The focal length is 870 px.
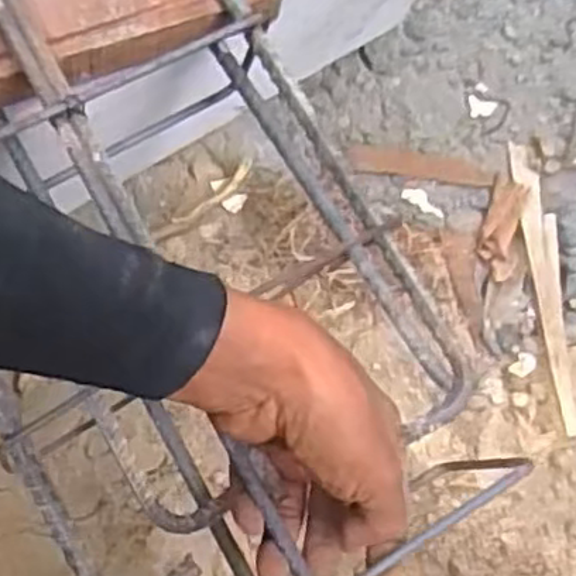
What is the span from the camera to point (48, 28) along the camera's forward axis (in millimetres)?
485

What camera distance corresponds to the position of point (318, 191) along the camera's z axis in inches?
20.95

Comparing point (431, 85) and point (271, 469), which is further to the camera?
point (431, 85)

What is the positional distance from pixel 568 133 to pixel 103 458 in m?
0.473

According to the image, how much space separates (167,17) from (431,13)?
37.5cm

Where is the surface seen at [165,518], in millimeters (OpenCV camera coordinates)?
(-66, 125, 464)

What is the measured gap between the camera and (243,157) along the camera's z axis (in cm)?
75.0

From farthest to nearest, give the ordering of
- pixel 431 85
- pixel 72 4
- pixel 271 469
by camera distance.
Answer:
pixel 431 85 → pixel 72 4 → pixel 271 469

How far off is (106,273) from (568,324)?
0.490 meters

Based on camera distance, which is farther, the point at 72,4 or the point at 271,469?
the point at 72,4

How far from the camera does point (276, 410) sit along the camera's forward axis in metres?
0.380

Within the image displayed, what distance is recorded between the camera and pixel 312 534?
0.436 meters

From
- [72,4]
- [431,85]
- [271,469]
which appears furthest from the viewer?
[431,85]

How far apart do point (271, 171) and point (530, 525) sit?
13.47 inches

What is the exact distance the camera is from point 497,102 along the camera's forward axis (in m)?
0.789

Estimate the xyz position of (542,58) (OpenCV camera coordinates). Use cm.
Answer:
(21.8, -19.9, 80.2)

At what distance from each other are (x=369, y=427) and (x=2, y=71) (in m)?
0.281

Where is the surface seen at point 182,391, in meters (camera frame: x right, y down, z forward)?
(-0.046, 0.045, 0.376)

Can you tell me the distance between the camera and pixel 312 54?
0.730m

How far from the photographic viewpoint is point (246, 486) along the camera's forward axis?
43.0 cm

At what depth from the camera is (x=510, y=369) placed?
0.713 m

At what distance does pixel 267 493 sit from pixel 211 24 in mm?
264
